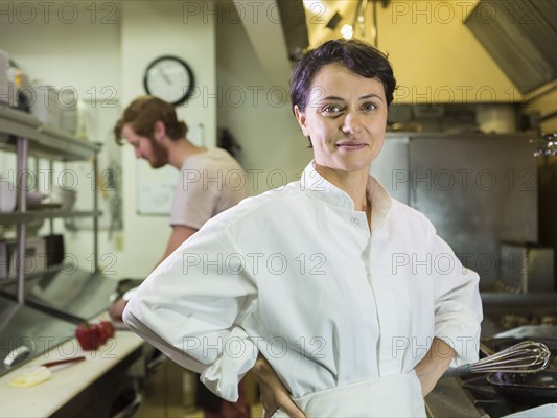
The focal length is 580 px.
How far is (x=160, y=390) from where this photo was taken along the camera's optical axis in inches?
141

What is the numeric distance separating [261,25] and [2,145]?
1.17 meters

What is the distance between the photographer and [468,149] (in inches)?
109

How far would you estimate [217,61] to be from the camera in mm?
3943

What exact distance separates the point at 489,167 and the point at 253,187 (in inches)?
64.4

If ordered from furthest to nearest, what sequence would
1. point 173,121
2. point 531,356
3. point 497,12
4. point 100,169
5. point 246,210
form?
point 100,169
point 497,12
point 173,121
point 531,356
point 246,210

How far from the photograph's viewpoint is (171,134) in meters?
2.18

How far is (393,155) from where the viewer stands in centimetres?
278

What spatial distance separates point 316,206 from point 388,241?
0.46 ft

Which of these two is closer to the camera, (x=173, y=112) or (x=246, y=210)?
(x=246, y=210)

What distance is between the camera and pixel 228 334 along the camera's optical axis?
94 centimetres

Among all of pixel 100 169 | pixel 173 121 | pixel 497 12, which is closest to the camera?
pixel 173 121

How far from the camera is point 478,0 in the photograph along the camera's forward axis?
9.12 feet

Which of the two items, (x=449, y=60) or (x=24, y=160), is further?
(x=449, y=60)

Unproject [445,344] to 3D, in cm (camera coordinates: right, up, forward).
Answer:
(30, -24, 103)

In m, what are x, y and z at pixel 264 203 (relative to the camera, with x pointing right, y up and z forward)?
(-0.02, 0.01, 0.95)

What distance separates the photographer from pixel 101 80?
3921 millimetres

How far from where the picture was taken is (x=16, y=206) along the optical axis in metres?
2.17

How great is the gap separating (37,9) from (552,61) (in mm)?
3139

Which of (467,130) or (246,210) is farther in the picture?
(467,130)

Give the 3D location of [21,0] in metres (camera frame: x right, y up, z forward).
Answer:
(-1.61, 1.30, 3.62)

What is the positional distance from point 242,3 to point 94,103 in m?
2.22

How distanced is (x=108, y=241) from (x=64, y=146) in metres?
1.37
